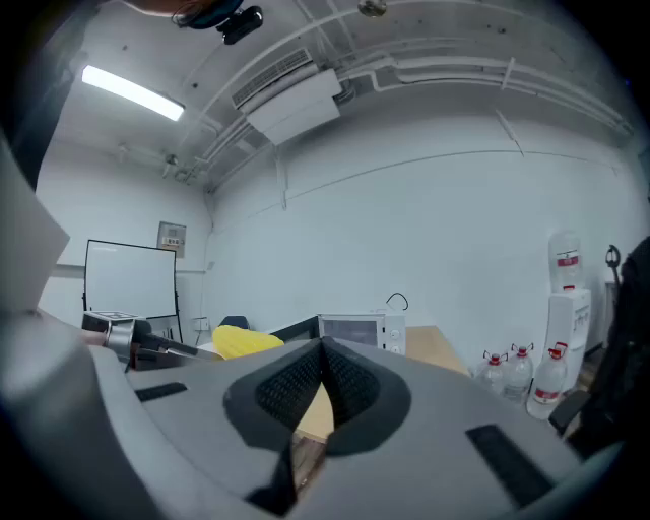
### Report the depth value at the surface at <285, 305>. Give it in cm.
148.0 cm

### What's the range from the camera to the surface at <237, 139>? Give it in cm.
151.5 cm

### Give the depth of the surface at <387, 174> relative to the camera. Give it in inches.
45.7 in

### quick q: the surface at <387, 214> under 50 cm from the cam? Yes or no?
no

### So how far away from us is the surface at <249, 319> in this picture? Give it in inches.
67.2 in

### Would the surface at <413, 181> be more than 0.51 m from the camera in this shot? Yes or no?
yes

